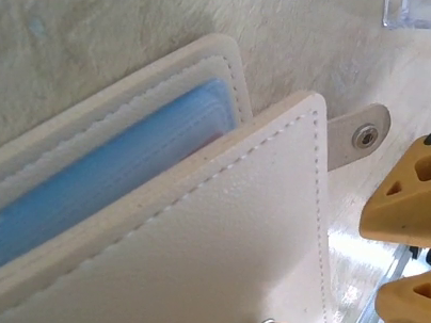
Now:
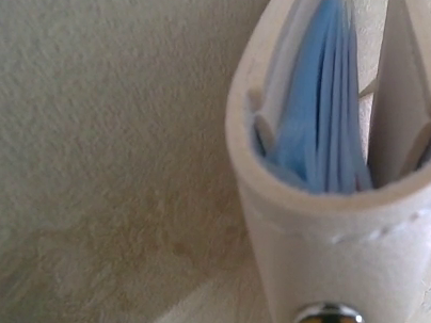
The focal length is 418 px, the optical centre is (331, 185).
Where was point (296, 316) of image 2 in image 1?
moved
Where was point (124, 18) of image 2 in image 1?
out of view
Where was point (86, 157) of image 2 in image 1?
out of view
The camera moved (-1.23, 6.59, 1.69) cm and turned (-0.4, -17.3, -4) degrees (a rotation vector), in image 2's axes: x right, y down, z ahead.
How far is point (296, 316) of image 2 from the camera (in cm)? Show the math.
Same point in image 1: it moved, so can't triangulate
Estimated depth: about 4.7 cm
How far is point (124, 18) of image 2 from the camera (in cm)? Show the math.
Same point in image 1: out of view, so can't triangulate
Estimated depth: about 6.6 cm
